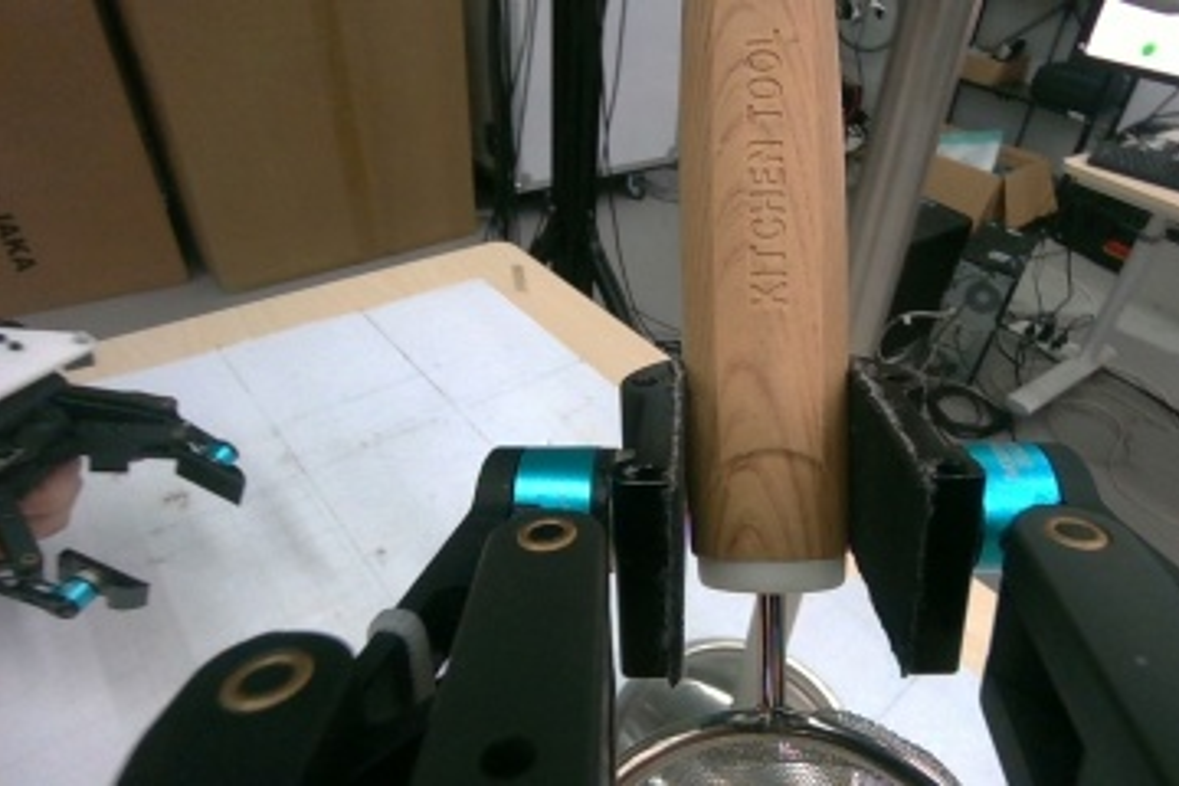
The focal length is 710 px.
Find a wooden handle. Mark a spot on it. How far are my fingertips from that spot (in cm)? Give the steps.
Where the fingertips would meet: pixel (746, 434), depth ≈ 11.2 cm
Wooden handle: pixel (764, 286), depth ≈ 9.8 cm
Ahead = object depth - fingertip depth = 9.8 - 11.2 = -1.4 cm
Right of the fingertips ≈ 0.1 cm
Down from the fingertips ≈ -2.1 cm
Straight-line distance = √(ahead² + right² + down²) = √((-1.4)² + 0.1² + (-2.1)²) = 2.5 cm
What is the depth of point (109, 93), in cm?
156.0
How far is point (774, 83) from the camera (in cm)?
9.9
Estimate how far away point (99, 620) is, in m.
0.422
